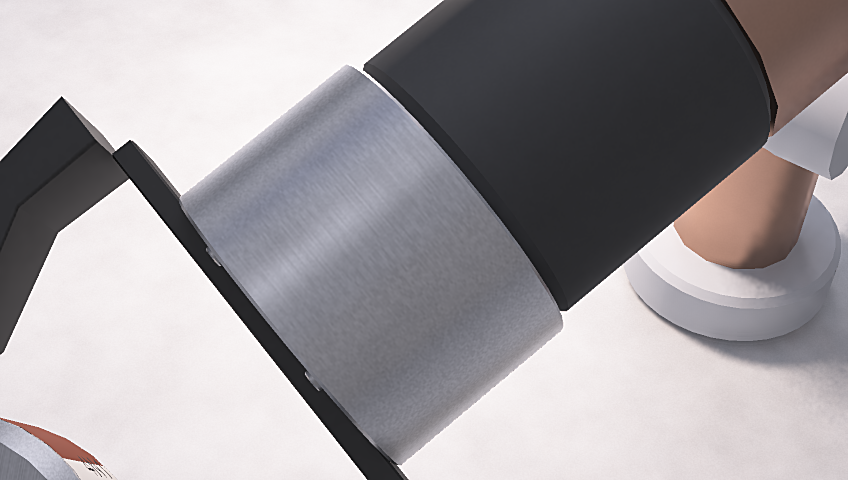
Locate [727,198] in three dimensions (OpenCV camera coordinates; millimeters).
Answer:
(159, -22, 650)

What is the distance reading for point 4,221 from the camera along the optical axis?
0.277 meters

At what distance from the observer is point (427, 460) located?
0.633 metres

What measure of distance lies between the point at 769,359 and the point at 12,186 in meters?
0.498

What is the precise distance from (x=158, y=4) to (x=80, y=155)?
657 millimetres

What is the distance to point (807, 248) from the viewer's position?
693 millimetres

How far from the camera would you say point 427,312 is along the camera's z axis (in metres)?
0.243

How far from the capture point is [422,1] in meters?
0.914

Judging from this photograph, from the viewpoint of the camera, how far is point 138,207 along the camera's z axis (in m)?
0.759

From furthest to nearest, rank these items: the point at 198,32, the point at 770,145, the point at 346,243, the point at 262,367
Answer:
1. the point at 198,32
2. the point at 262,367
3. the point at 770,145
4. the point at 346,243

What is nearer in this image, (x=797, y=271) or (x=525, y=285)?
(x=525, y=285)

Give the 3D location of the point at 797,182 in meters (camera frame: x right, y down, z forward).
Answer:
(0.192, -0.030, 0.640)

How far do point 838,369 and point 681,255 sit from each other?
4.11 inches

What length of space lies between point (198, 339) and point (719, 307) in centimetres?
28.5

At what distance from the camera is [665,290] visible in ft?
2.243

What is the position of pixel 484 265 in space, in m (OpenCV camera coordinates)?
(0.012, 0.005, 0.244)

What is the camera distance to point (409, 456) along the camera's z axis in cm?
26.7

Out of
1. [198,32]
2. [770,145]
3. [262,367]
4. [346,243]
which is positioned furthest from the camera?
[198,32]

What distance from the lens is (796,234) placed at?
2.239ft

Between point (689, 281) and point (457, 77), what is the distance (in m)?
0.449

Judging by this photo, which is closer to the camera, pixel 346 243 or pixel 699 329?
pixel 346 243

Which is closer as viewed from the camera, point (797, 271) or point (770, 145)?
point (770, 145)
